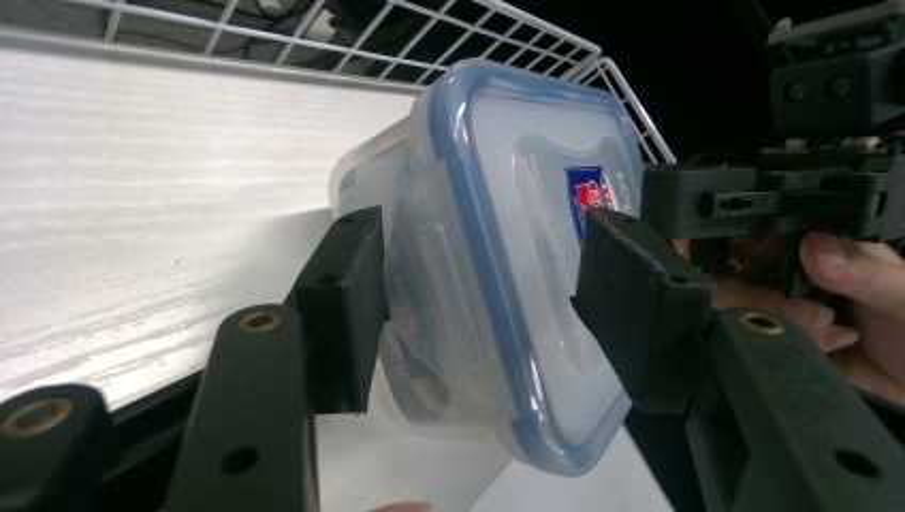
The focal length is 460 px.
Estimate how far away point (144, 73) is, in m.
0.131
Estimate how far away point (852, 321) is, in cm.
20.1
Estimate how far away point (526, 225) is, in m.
0.105
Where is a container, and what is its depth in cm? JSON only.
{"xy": [511, 152], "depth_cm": 10.6}
